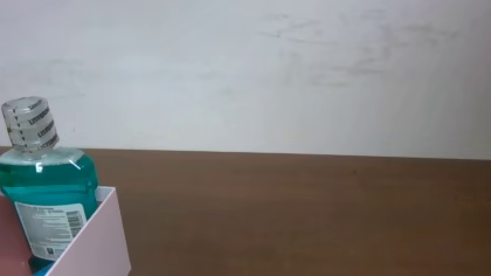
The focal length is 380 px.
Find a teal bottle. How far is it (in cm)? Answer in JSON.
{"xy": [46, 174], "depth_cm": 28.1}
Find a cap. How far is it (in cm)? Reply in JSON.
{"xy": [28, 117], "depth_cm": 26.7}
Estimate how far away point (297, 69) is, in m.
0.556
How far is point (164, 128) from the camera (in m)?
0.628
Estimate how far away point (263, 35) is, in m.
0.540
